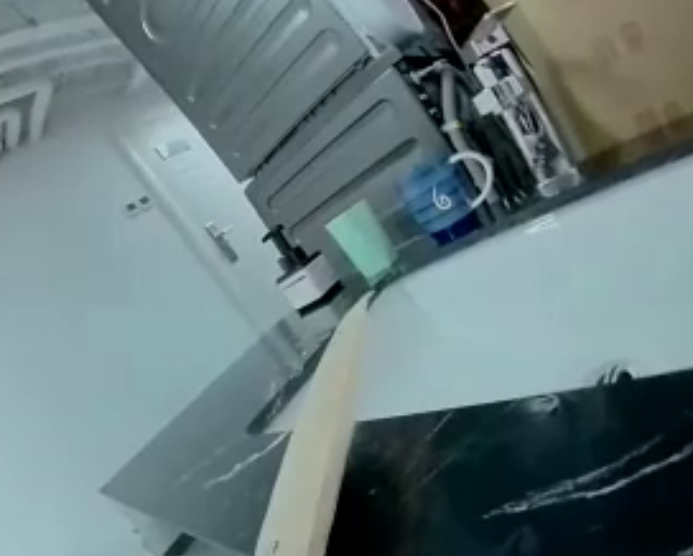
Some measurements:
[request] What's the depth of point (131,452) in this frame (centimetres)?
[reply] 166.8 cm
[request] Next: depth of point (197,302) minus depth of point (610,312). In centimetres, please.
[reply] 196.9 cm
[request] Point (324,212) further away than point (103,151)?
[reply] no
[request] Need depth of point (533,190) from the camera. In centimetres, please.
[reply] 43.2 cm
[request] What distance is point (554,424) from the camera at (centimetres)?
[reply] 11.6 cm
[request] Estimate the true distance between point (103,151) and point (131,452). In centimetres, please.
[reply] 194.9 cm
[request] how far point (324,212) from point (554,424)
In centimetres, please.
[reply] 85.4 cm
